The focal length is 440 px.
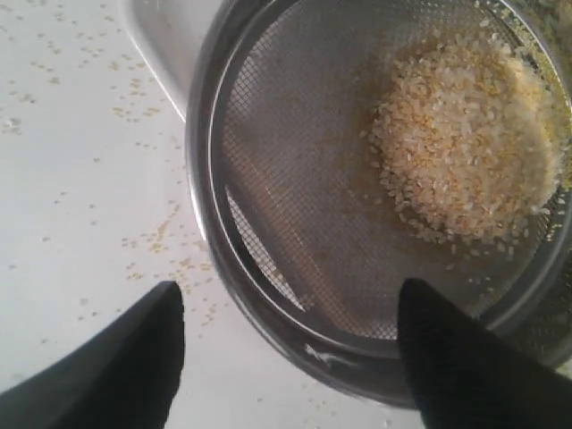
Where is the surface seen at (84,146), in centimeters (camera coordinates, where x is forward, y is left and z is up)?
(21.8, 9.8, 2.4)

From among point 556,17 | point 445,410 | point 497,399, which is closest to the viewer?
point 497,399

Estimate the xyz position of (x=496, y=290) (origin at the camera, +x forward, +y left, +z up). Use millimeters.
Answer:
(223, -106, -48)

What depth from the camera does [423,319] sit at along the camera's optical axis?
9.9 centimetres

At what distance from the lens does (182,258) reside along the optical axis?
22.5 centimetres

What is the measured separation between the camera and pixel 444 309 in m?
0.098

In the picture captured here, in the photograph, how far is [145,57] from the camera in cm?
21.3

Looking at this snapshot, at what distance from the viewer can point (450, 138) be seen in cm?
20.9

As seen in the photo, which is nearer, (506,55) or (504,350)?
(504,350)

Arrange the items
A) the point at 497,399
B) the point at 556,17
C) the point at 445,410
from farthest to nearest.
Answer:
1. the point at 556,17
2. the point at 445,410
3. the point at 497,399

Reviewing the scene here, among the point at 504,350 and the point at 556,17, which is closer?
the point at 504,350

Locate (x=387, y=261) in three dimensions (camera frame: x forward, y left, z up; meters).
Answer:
(0.215, -0.050, -0.033)

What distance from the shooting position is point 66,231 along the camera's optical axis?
0.216 m

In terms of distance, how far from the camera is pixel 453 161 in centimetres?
20.9

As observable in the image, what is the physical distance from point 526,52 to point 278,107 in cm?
12.5

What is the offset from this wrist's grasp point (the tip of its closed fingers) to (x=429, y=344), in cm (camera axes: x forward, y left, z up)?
(-2.3, -3.0, -0.1)

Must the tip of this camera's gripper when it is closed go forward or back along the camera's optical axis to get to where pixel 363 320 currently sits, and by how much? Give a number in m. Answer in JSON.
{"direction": "forward", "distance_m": 0.092}

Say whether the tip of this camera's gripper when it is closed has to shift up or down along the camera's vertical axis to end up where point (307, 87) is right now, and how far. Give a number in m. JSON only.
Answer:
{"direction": "up", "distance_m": 0.083}

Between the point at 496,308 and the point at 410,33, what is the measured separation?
143 millimetres

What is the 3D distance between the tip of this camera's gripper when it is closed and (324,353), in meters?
0.079

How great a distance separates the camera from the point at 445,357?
88 millimetres

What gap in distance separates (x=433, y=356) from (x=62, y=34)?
8.54 inches

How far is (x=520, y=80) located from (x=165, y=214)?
0.617 ft

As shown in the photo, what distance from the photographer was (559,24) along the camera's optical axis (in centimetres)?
21.0

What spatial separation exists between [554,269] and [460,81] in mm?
104

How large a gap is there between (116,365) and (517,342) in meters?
0.198
